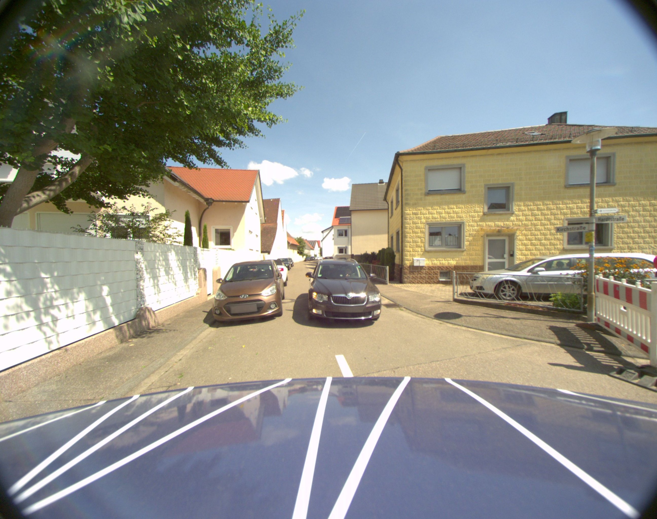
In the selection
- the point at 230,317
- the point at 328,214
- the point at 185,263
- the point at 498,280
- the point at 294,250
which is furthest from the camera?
the point at 294,250

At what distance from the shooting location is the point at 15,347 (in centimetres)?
278

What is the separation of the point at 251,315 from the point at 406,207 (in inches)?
379

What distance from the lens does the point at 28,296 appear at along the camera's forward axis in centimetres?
291

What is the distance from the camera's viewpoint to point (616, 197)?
409 inches

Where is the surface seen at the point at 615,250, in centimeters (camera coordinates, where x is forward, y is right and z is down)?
(1048, 1298, -54)

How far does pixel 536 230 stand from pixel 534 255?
1.15 meters

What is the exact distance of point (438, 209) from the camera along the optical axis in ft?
38.2

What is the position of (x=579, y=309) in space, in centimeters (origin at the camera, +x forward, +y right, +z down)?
(550, 595, 112)

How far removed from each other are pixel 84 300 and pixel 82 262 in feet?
2.01

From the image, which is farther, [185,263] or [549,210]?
[549,210]

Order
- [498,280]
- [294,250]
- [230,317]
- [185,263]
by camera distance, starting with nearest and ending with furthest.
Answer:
1. [230,317]
2. [498,280]
3. [185,263]
4. [294,250]

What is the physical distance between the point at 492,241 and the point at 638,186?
620 centimetres

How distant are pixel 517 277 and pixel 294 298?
7.69 m

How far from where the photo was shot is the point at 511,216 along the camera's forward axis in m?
11.1

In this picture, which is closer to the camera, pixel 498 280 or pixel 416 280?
pixel 498 280

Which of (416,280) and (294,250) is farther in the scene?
(294,250)

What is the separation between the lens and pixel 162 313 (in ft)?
19.7

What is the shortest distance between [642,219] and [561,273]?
7036 mm

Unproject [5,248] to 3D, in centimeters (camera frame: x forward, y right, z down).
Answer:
(270, -379, -16)

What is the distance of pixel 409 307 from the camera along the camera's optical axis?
7808 millimetres

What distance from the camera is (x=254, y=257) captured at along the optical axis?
18.5 meters

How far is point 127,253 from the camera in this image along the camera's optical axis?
15.1 ft
